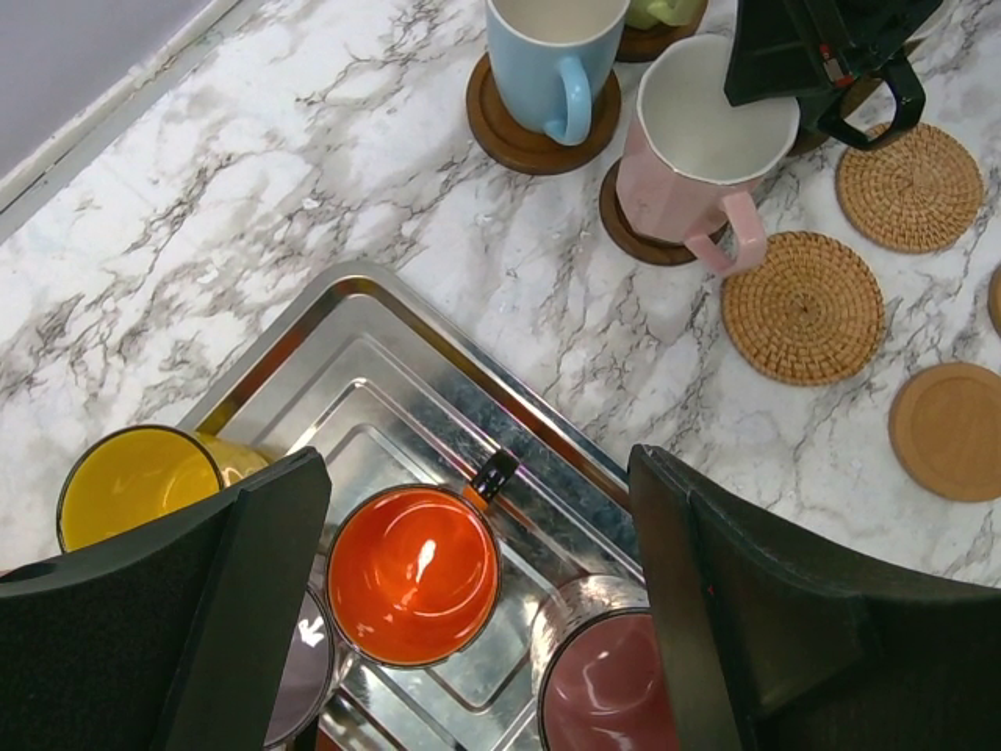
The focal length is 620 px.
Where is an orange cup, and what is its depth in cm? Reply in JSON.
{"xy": [415, 554], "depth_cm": 35.9}
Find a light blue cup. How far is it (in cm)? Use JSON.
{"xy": [551, 47], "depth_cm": 32.5}
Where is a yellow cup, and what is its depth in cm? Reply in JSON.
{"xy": [141, 473], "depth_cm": 34.9}
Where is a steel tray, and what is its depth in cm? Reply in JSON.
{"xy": [360, 374], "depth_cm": 40.7}
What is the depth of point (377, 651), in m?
0.296
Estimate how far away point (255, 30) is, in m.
0.458
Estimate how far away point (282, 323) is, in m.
0.406
